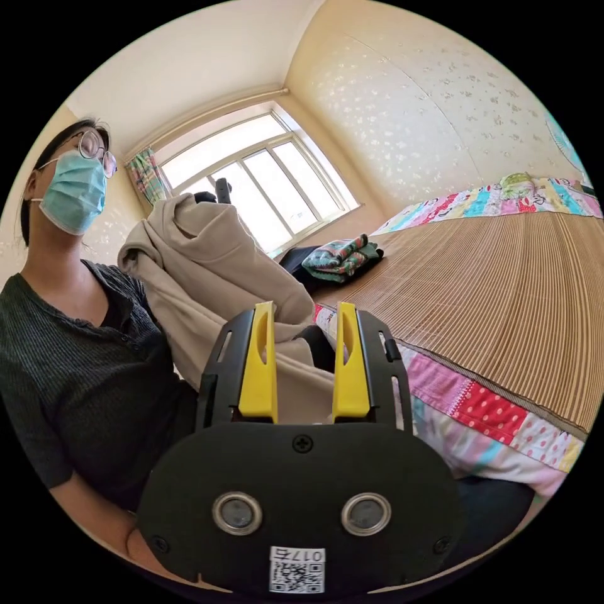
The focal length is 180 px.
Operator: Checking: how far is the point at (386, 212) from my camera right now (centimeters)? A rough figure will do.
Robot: 235 centimeters
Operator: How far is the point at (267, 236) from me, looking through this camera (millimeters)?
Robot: 2359 millimeters
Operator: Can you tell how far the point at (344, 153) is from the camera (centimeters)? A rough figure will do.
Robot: 209 centimeters
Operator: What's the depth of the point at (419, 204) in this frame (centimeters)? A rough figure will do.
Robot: 164 centimeters
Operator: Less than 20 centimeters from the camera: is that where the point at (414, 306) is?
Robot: no
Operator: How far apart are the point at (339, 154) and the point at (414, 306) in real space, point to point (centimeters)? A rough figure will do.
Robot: 289 centimeters
